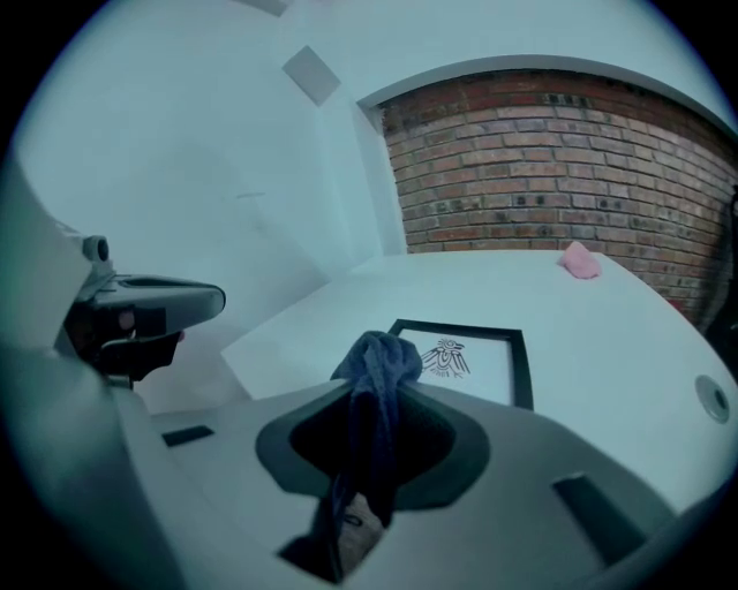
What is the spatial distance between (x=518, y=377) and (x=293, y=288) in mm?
558

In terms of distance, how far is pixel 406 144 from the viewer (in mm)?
611

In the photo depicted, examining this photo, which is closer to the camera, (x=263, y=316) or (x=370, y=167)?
(x=263, y=316)

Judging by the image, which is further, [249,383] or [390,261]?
[390,261]

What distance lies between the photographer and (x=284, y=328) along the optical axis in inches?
12.13

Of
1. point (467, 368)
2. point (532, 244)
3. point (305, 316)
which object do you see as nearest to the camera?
point (467, 368)

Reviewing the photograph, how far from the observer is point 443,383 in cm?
13.9

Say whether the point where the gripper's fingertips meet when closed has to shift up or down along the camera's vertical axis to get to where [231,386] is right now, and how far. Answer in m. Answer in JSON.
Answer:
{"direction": "down", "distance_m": 0.076}

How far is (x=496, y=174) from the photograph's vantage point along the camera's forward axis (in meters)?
0.51

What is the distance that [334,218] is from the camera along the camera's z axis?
0.65 meters

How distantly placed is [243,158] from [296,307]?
17.51 inches

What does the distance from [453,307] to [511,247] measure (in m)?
0.59

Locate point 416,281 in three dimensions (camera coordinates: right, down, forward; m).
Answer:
(0.089, -0.028, 0.377)

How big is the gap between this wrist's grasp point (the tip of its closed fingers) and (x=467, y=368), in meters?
0.10

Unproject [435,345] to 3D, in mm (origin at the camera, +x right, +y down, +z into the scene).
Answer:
(65, 56, 182)

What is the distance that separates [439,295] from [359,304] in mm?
152

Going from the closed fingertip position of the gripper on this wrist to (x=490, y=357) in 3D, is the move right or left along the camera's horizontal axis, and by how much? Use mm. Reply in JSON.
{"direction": "right", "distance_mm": 118}

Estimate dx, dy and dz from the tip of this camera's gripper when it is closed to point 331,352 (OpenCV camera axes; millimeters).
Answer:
(-53, 24, 116)

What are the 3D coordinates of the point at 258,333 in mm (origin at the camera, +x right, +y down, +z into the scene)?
(-239, 80, 311)

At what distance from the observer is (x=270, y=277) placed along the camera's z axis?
1.471ft

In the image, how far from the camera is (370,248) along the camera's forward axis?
0.70m

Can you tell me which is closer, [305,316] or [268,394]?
[268,394]

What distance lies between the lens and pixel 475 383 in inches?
5.08

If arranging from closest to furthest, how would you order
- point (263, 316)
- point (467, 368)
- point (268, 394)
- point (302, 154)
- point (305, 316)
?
point (467, 368) → point (268, 394) → point (305, 316) → point (263, 316) → point (302, 154)

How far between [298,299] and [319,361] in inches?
14.61

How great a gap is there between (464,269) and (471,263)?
4.7 cm

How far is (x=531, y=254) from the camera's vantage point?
0.38 metres
